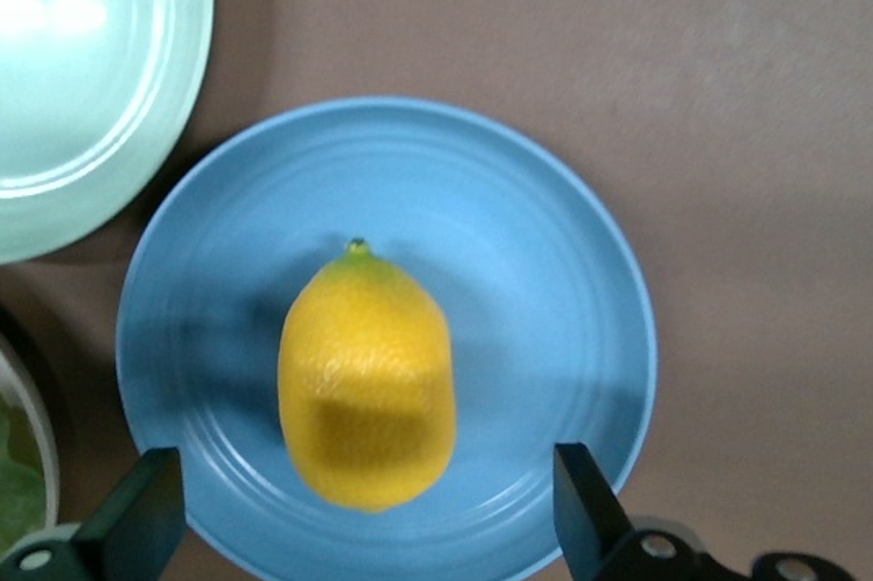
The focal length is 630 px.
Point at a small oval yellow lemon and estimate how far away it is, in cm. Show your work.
Pixel: (367, 376)
Edge pixels: (366, 243), (366, 510)
Apparent size = 510 − 243 = 267 px
Actual size ≈ 8.8 cm
Distance from the camera = focal length × actual size ÷ apparent size = 630 × 8.8 ÷ 267 = 20.8 cm
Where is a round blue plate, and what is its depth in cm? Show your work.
Pixel: (538, 254)
Edge pixels: (240, 134), (535, 571)
Apparent size = √((535 − 240)² + (571 − 134)²) = 527 px
Actual size ≈ 19.5 cm
Distance from the camera = focal length × actual size ÷ apparent size = 630 × 19.5 ÷ 527 = 23.3 cm
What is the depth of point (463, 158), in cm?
22.9
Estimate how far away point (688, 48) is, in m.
0.23
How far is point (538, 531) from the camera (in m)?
0.24
